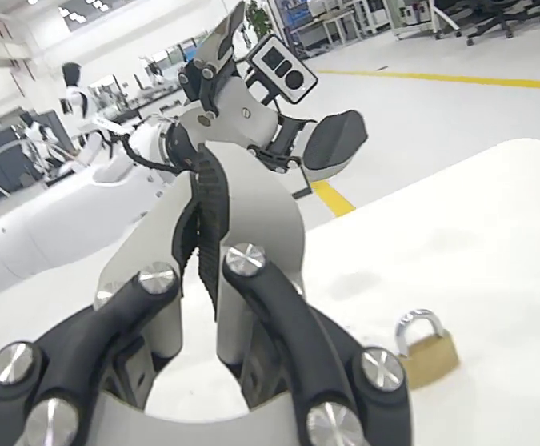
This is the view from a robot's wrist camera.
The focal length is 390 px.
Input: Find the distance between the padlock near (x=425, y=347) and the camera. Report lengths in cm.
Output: 33.5 cm
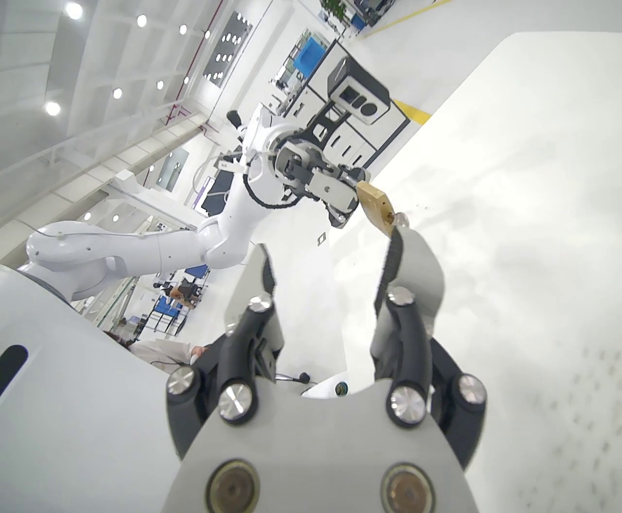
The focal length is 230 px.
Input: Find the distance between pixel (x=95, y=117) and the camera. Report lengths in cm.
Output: 345.7 cm
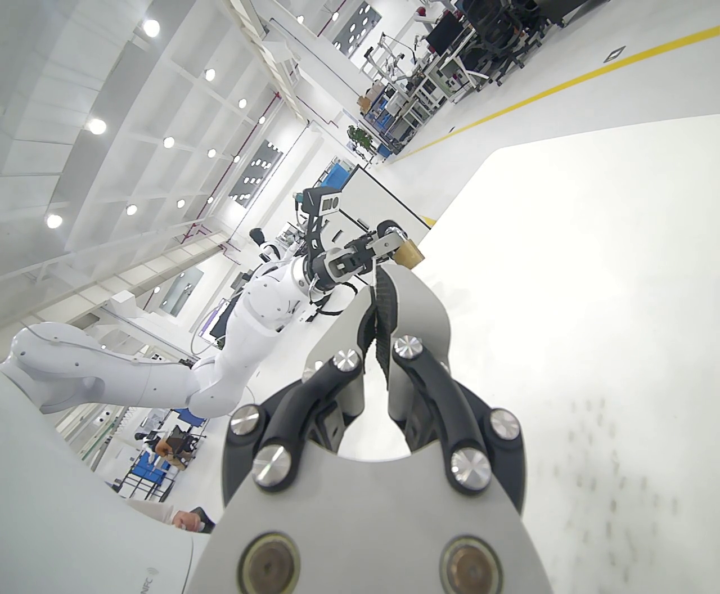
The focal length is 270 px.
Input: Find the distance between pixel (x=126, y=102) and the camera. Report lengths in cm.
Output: 282.2 cm
